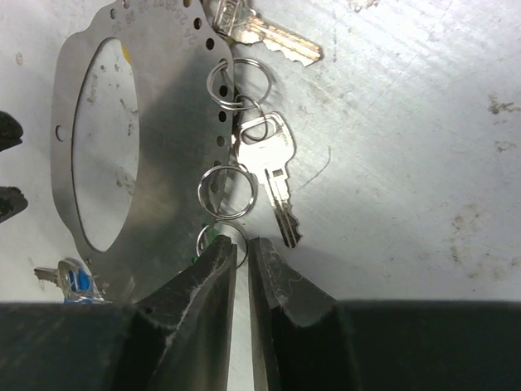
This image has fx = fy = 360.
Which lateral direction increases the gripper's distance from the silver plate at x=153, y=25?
Right.
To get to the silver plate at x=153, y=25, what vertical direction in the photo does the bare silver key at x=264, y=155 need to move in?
Up.
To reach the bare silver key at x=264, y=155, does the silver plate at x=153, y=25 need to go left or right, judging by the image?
Right.
